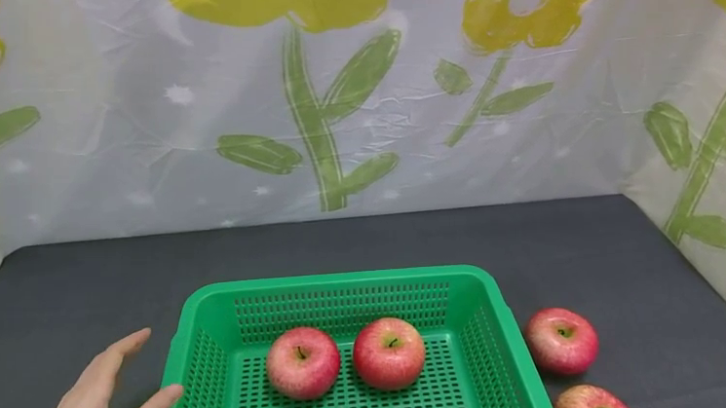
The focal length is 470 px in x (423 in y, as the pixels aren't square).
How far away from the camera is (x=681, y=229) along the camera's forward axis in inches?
27.72

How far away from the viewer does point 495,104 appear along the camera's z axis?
2.011 ft

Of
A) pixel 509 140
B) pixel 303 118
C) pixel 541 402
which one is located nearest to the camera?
pixel 541 402

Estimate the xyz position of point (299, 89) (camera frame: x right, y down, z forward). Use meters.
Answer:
(-0.074, -0.146, 0.533)

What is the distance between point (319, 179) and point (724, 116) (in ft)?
1.793

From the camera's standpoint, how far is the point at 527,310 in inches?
25.52

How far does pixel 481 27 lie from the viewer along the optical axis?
508 millimetres

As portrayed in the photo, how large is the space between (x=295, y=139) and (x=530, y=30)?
321mm

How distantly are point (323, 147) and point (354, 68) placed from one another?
14.1 centimetres

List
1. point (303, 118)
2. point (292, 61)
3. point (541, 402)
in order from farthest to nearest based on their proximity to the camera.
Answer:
point (303, 118) > point (292, 61) > point (541, 402)

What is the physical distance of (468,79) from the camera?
573mm

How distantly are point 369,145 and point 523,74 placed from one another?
0.739ft

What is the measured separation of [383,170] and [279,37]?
0.273 m

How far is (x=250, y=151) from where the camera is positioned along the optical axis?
599 millimetres

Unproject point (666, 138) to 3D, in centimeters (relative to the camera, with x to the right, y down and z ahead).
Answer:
(45.7, -11.0, 69.0)

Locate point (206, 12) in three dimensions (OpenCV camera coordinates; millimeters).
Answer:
(-151, -204, 442)

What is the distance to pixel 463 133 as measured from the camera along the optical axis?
0.645 meters

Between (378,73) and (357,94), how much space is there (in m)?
0.039

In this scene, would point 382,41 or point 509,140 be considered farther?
point 509,140

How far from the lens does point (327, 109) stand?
1.874 feet

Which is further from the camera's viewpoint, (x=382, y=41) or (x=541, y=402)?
(x=382, y=41)

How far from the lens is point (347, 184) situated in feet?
2.287
